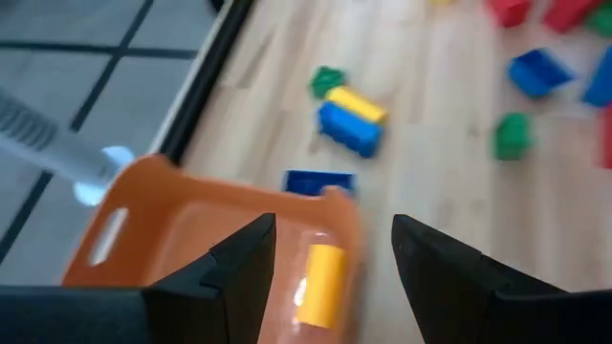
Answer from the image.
Cropping away the upper part of the picture bit by bit, which of the yellow cylinder at [319, 307] or the green block at [330, 77] is the last to remain?
The yellow cylinder.
Ranked by vertical place in the image, with rank 1 nearest the top edge, which of the blue block at [356, 133] or the green block at [330, 77] has the lower-numbered rank?
The green block.
Plotting raw top-origin pixel (x, y) centers on a standard y-up chart, which point sits nearer the chart's bottom, the yellow cylinder at [319, 307] or the blue block at [356, 133]?
The blue block.
